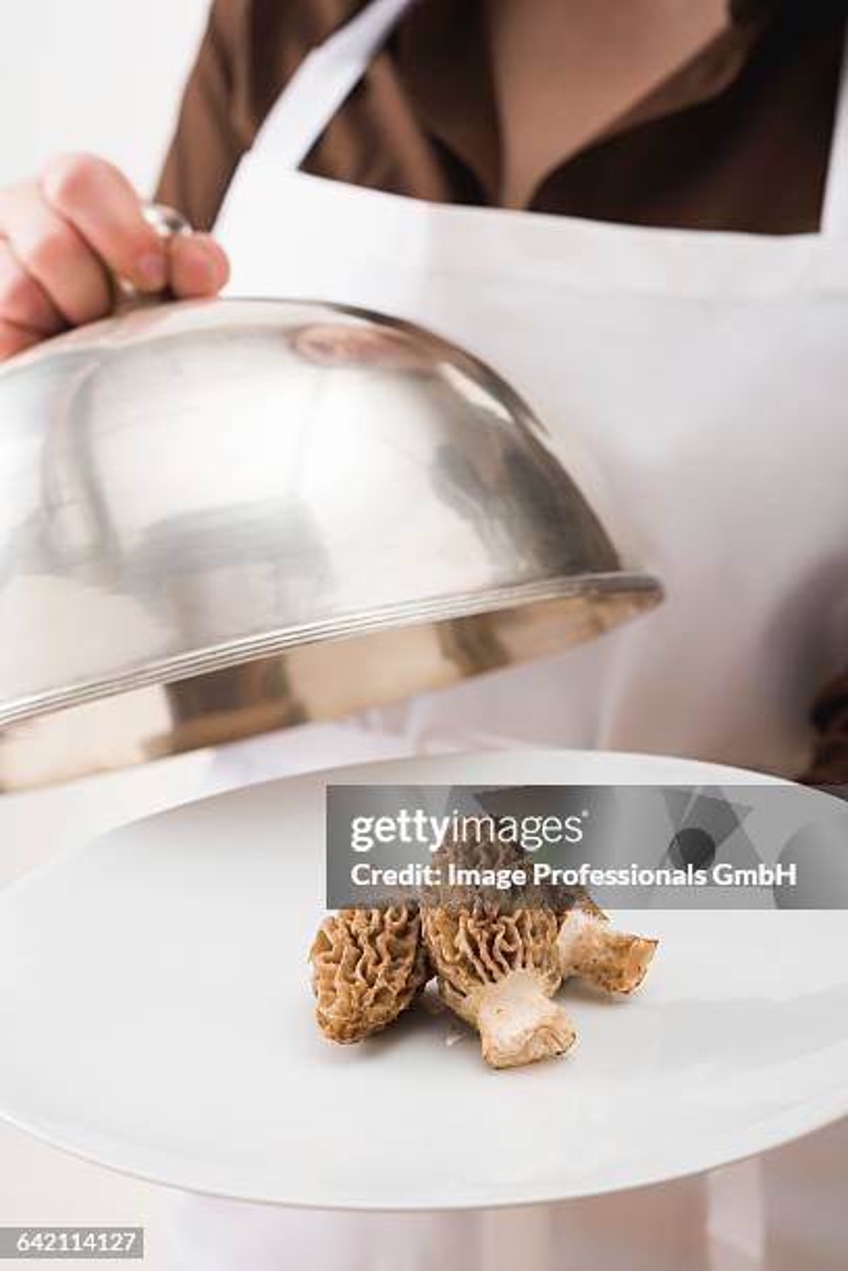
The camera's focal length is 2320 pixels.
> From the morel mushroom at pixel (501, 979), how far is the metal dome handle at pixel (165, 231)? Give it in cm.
33.3 cm
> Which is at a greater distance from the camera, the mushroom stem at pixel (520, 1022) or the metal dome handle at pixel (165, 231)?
the metal dome handle
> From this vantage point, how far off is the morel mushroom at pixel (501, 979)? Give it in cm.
67.9 cm
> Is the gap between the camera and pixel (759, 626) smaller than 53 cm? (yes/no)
no
